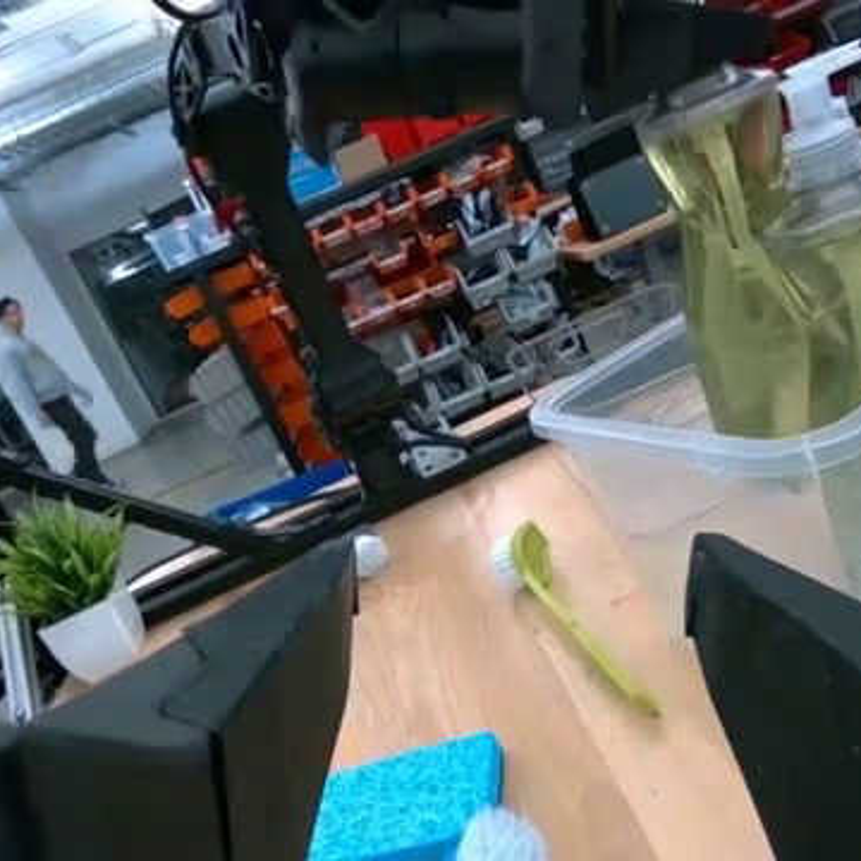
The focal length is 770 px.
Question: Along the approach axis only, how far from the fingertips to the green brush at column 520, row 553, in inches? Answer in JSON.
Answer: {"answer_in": 14.2}

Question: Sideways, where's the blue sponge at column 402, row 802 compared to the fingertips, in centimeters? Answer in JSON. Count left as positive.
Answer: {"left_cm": 2.9}

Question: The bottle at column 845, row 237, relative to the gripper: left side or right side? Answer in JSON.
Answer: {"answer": "right"}

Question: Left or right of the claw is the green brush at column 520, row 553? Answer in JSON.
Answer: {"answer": "right"}

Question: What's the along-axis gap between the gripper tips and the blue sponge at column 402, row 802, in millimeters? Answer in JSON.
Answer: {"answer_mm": 189}

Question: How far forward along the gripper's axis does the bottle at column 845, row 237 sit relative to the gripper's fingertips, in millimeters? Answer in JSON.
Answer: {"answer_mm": 204}

